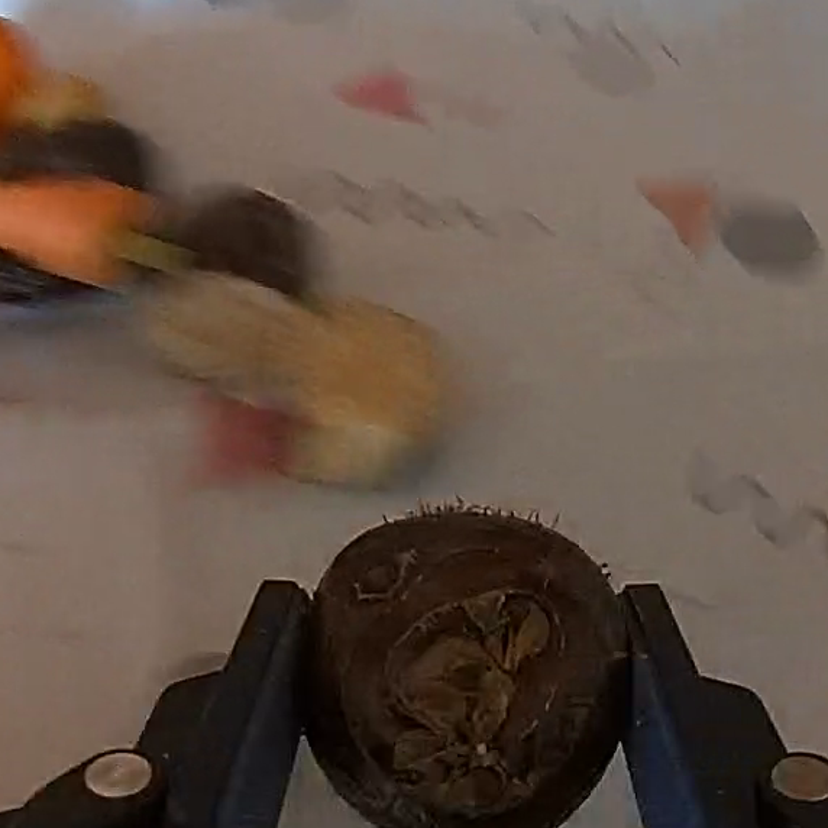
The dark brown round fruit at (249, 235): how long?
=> Approx. 3cm
